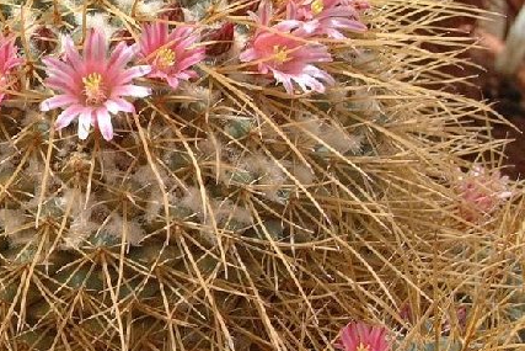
(1) What's the camera depth reading for the mammillaria pettersonii at (121, 68), in cm? Just the number.
Solution: 28.9
(2) What would you say the width of the pink flower at (92, 84) is, in cm? Just the number.
Solution: 2.1
(3) distance from camera to the pink flower at (92, 84), in cm? Just the number.
Solution: 28.9
(4) i need the depth for the crown of flowers at (101, 63)
Measure in cm. Just the number.
Solution: 29.0
